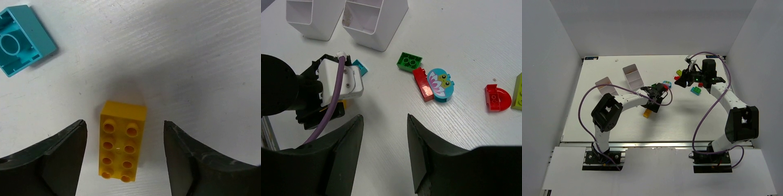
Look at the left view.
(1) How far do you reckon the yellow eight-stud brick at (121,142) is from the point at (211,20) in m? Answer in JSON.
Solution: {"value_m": 0.101}
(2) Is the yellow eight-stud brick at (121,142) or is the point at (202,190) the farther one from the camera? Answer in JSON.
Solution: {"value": "yellow eight-stud brick at (121,142)"}
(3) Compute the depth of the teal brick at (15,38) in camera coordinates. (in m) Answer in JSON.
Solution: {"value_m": 0.122}
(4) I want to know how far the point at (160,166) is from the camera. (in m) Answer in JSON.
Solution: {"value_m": 0.184}
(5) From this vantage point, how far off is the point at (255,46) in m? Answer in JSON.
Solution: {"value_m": 0.125}
